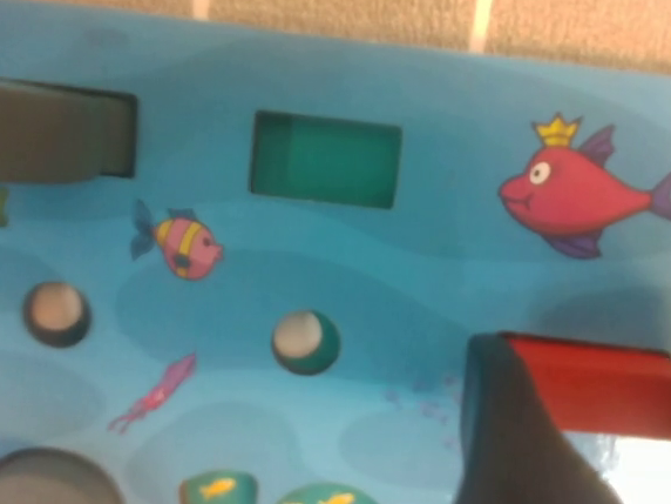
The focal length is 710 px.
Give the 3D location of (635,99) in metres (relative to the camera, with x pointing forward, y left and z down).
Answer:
(0.121, -0.051, -0.026)

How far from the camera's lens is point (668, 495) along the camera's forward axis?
135 mm

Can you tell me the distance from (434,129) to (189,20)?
47 millimetres

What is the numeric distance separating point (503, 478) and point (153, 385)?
79 millimetres

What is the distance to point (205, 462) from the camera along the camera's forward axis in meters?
0.14

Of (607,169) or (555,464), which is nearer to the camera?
(555,464)

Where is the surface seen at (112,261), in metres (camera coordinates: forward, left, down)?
(0.130, 0.041, 0.002)

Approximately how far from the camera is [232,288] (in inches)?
5.11

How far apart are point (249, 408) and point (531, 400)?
6.0 cm

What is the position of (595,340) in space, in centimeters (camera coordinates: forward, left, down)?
(12.8, -4.7, 1.6)

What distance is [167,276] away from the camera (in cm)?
13.0

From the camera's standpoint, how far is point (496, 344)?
11.3cm

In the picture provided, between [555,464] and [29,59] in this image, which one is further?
[29,59]

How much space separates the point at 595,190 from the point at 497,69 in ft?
0.09

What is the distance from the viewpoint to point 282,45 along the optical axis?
0.12 meters

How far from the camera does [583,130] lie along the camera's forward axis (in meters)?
0.12

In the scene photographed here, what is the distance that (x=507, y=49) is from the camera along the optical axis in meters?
0.13

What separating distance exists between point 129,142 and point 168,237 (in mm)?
18

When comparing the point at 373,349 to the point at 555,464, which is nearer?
the point at 555,464

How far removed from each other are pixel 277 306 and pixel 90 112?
46mm

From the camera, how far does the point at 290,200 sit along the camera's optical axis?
0.13 meters
